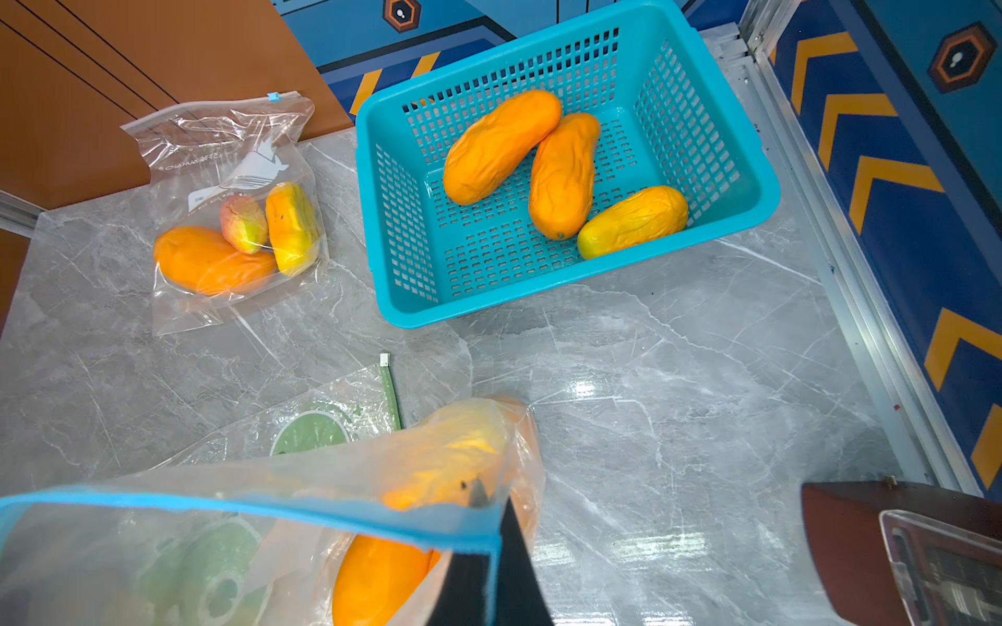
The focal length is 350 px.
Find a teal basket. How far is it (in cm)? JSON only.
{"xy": [628, 66], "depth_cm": 40.5}
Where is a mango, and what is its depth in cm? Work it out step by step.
Location: (241, 216)
Endpoints: (239, 193), (248, 253)
Apparent span = √((248 - 239)² + (253 - 193)²) = 61 px
True span ≈ 7.6 cm
Depth = focal length × true span / apparent span = 350 × 7.6 / 61 = 43.6 cm
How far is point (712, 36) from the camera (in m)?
0.477
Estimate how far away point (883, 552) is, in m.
0.242
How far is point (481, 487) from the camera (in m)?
0.190
